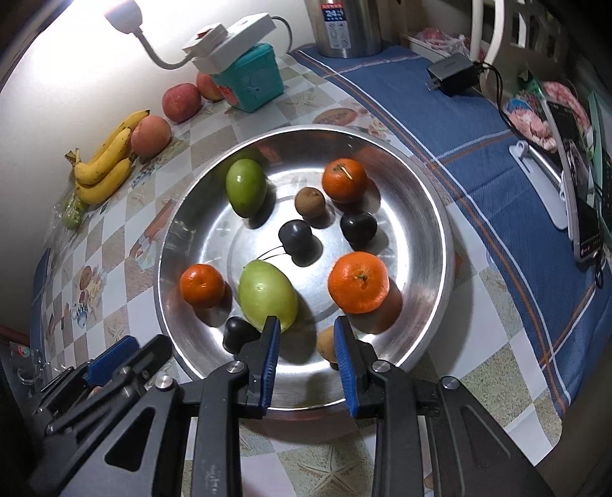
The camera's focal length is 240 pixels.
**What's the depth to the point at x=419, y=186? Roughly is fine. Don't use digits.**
Fifteen centimetres.

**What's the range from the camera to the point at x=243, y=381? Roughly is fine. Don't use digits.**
Seven centimetres.

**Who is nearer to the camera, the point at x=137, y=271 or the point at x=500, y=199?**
The point at x=500, y=199.

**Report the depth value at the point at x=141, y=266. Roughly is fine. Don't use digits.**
Twenty-three centimetres.

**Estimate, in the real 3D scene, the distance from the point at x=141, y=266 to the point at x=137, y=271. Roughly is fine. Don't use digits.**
One centimetre.

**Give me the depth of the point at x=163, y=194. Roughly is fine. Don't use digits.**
Twenty-six centimetres.

